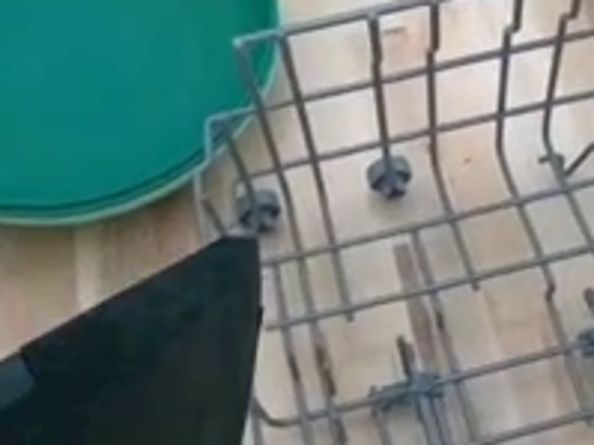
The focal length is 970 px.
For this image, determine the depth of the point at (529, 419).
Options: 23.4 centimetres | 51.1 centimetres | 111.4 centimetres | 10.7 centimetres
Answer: 51.1 centimetres
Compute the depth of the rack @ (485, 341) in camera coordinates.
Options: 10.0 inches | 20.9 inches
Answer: 20.9 inches
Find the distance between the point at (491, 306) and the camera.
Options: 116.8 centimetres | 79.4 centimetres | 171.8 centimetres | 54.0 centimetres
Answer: 54.0 centimetres
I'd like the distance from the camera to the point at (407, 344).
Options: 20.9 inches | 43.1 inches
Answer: 20.9 inches
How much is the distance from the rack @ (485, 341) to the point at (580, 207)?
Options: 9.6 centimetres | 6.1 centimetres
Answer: 9.6 centimetres
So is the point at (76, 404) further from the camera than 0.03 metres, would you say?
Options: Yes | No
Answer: Yes
